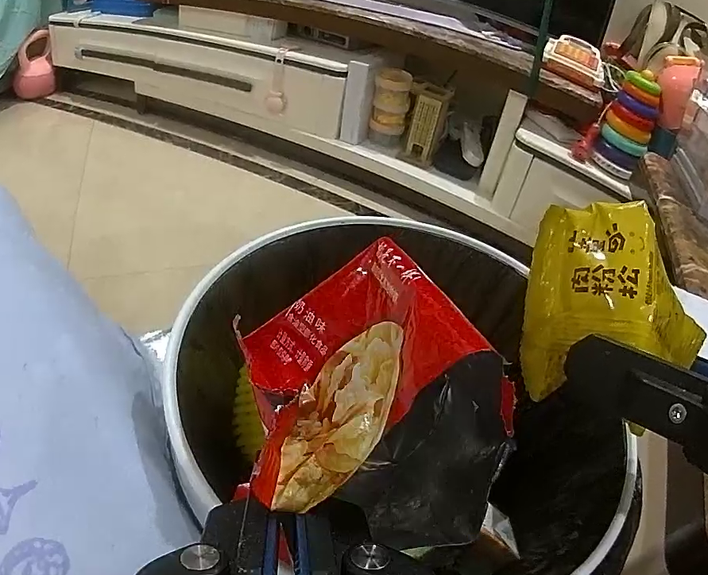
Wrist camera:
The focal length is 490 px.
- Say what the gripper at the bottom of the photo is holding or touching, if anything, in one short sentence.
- The gripper is holding a red snack packet.
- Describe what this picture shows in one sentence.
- A gripper holds a red snack packet over a round bin in a living room, with a yellow packet to the right and a low white cabinet and toys in the background.
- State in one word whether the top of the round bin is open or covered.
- Open
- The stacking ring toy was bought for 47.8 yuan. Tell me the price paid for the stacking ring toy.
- 47.8 yuan
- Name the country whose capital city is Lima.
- Peru
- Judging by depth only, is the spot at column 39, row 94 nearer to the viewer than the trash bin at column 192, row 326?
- nope
